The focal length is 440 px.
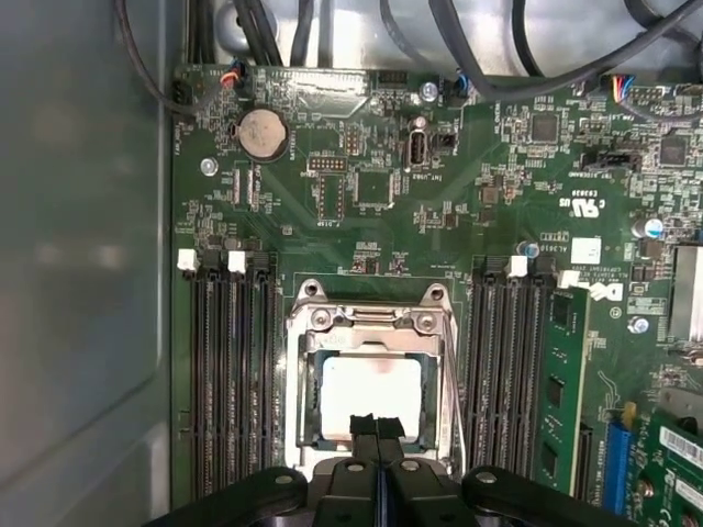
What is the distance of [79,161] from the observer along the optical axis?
13.0 cm

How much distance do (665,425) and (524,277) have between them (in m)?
0.08

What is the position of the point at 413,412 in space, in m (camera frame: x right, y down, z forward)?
(0.028, 0.064, 0.192)

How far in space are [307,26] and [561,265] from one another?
0.527 ft

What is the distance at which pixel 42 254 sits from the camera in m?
0.12

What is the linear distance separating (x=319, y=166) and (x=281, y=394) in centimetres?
10.5

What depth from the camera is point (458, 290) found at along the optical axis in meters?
0.20

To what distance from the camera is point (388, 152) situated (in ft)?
0.63

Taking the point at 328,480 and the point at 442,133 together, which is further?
the point at 442,133

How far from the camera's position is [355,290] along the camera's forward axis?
196 mm

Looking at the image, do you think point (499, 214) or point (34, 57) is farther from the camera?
point (499, 214)

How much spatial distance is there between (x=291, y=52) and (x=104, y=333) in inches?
5.73

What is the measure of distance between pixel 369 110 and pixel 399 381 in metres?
0.12

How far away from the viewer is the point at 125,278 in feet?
0.53

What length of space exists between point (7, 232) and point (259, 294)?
10.3 cm

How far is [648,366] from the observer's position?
0.655ft

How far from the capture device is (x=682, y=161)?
19.2cm

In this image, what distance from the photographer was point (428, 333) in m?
0.19

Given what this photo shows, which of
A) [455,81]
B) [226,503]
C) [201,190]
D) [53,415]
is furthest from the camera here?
[201,190]

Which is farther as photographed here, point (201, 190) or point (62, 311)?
point (201, 190)

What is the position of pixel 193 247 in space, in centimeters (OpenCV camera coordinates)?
(-7.1, -1.0, 19.4)

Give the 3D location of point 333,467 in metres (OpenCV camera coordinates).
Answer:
(-0.005, 0.054, 0.118)

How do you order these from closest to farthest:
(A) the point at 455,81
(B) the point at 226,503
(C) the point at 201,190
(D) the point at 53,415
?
1. (B) the point at 226,503
2. (D) the point at 53,415
3. (A) the point at 455,81
4. (C) the point at 201,190
